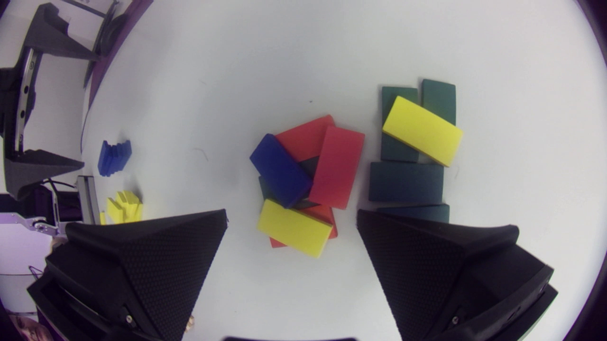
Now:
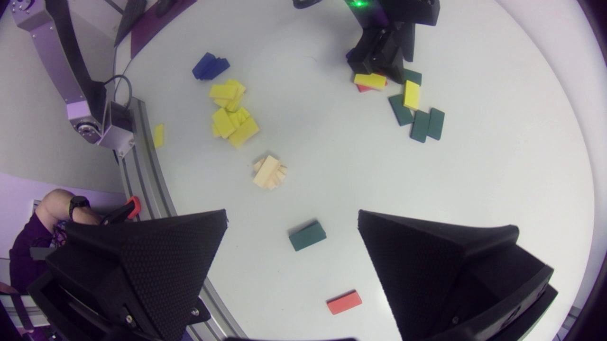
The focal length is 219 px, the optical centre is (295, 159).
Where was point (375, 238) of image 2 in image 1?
on the gripper
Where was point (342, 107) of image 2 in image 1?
[243, 267]
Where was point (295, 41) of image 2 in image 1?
[184, 112]
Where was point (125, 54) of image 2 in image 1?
[86, 101]
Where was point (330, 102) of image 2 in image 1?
[226, 254]
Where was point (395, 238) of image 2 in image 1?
on the gripper
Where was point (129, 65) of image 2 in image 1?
[87, 118]
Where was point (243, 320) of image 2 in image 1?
out of view
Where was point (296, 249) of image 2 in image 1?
out of view
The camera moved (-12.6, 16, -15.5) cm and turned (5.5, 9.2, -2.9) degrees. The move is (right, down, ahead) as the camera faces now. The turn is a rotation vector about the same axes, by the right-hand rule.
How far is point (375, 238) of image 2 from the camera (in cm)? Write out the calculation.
Same point in image 1: it moves with the camera, so can't triangulate
Depth ~ 9.2 cm
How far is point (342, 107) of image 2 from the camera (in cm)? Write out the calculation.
Same point in image 1: (243, 267)
Lens distortion: too large to triangulate
Depth ~ 28.1 cm
